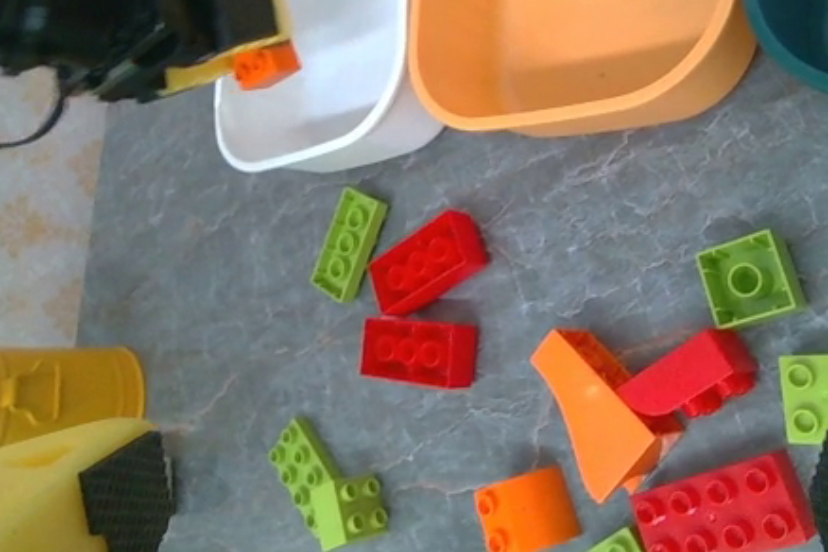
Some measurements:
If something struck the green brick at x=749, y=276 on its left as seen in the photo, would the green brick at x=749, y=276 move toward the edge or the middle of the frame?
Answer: the edge
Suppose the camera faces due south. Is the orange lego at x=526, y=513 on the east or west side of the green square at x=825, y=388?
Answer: east
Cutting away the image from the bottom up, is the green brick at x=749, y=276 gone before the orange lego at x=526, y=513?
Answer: no
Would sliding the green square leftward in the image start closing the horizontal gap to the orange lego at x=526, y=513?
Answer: yes
